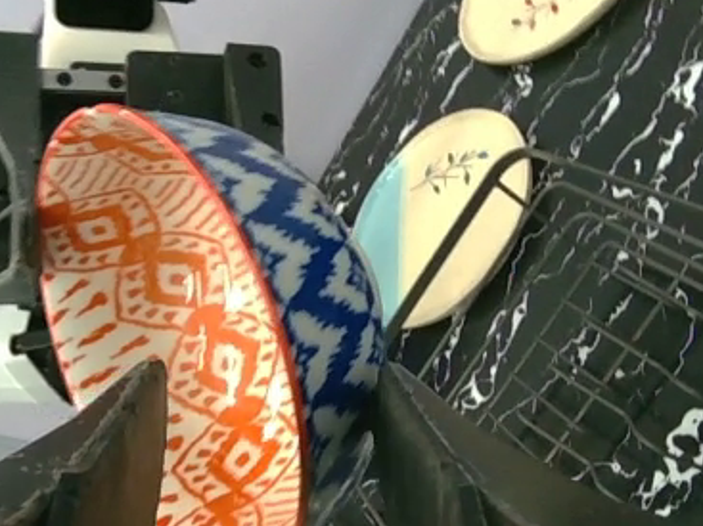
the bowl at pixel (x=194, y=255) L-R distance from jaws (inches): 0.7 to the left
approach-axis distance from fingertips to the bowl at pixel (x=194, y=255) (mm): 38
